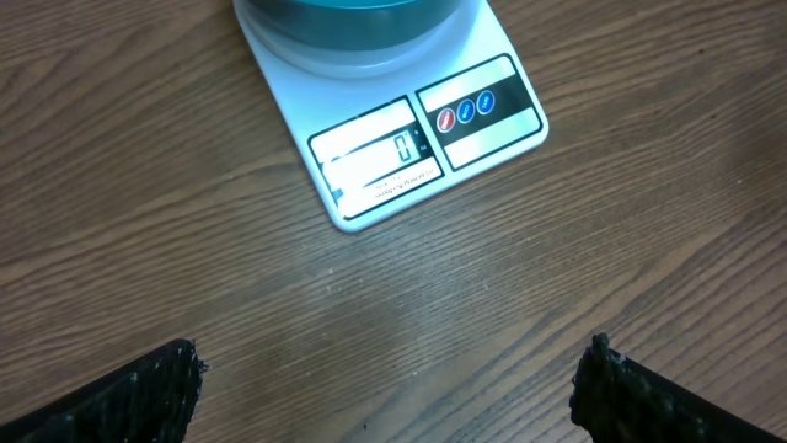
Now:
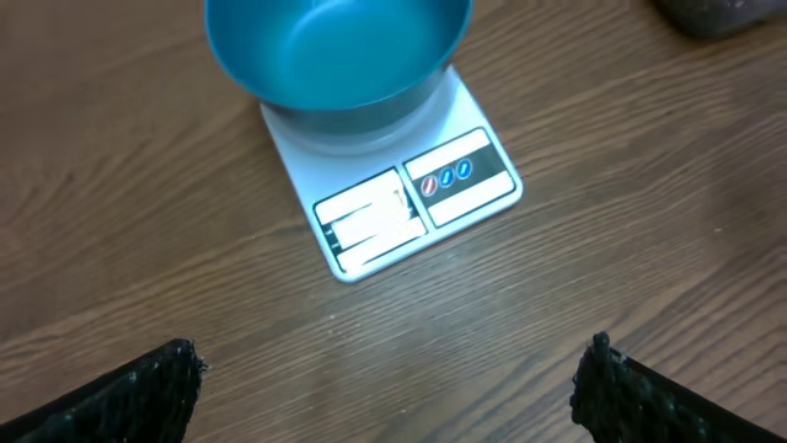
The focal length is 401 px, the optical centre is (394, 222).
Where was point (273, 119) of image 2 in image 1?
[253, 27]
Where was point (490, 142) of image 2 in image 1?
[515, 72]
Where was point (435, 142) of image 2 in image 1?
[454, 68]
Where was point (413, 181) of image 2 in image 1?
[428, 114]
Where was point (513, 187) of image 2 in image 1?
[539, 126]
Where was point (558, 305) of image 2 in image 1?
[579, 259]
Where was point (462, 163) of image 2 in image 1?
[484, 95]
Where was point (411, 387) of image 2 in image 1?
[422, 347]
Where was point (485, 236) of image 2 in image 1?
[503, 182]
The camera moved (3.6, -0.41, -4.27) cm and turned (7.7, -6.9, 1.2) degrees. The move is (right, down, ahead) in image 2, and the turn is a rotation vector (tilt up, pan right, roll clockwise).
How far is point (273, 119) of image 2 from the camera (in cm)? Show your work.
In image 1: (253, 27)
Lens distortion: small
Corrected for the turn = (253, 27) rotated by (-7.7, 6.9, -1.2) degrees = (308, 97)
Disparity in x = 308 - 273 = 35 px
Pixels from centre = 308 - 394 = -86 px
Depth = (focal length * move right - pixels from centre * move ahead) / disparity = (401 * 3.6 - (-86) * (-4.27)) / 35 = (1443.6 - 367.22) / 35 = 1076.38 / 35 = 30.8 cm
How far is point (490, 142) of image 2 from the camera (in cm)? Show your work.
In image 1: (515, 72)
Lens distortion: small
Corrected for the turn = (515, 72) rotated by (-7.7, 6.9, -1.2) degrees = (561, 123)
Disparity in x = 561 - 490 = 71 px
Pixels from centre = 561 - 394 = 167 px
Depth = (focal length * move right - pixels from centre * move ahead) / disparity = (401 * 3.6 - 167 * (-4.27)) / 71 = (1443.6 - (-713.09)) / 71 = 2156.69 / 71 = 30.4 cm
